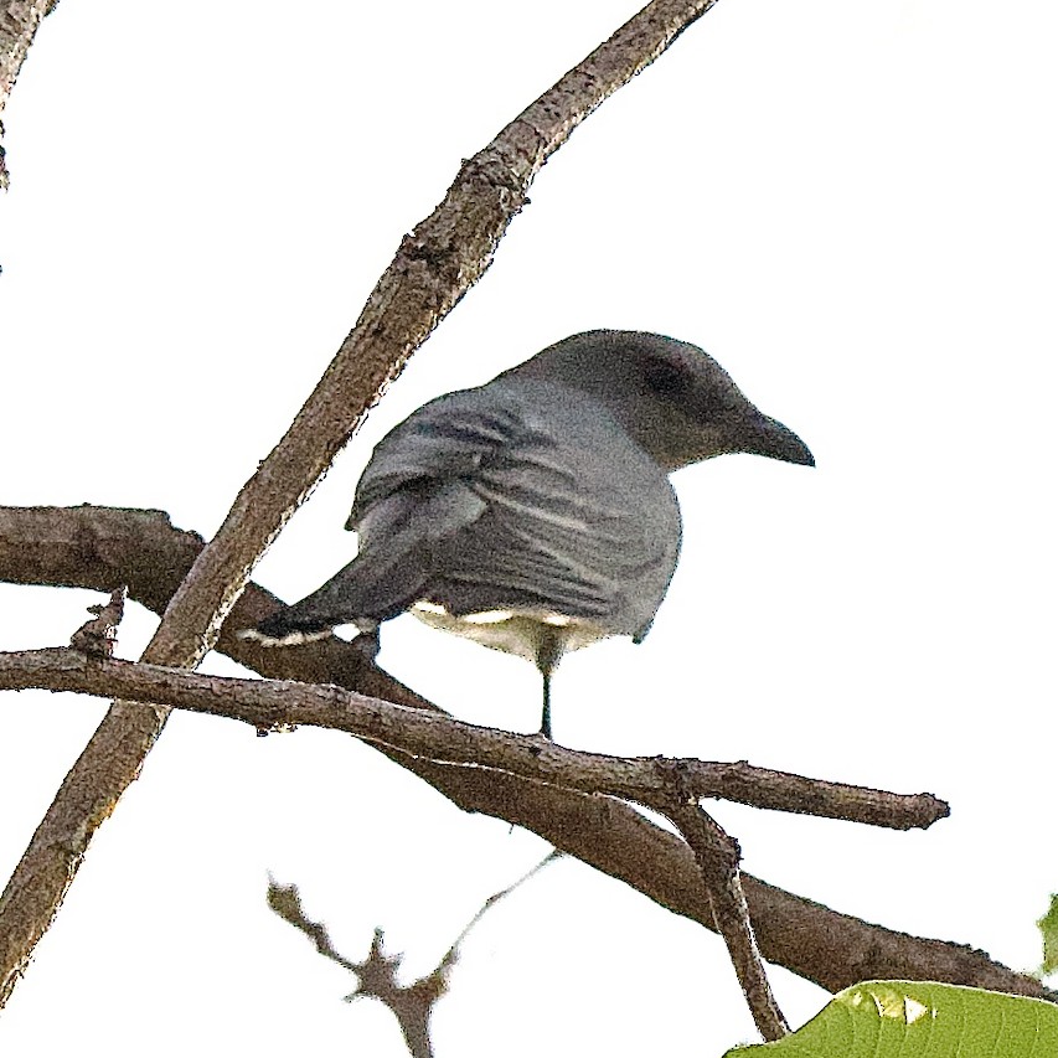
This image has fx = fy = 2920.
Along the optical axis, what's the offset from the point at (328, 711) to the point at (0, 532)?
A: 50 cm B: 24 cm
B: 24 cm
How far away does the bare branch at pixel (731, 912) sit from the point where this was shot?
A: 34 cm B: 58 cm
B: 58 cm
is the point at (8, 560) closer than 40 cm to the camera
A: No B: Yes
A: No
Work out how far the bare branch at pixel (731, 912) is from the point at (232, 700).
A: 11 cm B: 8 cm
A: 11 cm
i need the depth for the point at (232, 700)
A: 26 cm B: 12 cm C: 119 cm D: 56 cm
D: 56 cm
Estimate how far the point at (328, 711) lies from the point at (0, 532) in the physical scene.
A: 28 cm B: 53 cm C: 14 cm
A: 28 cm
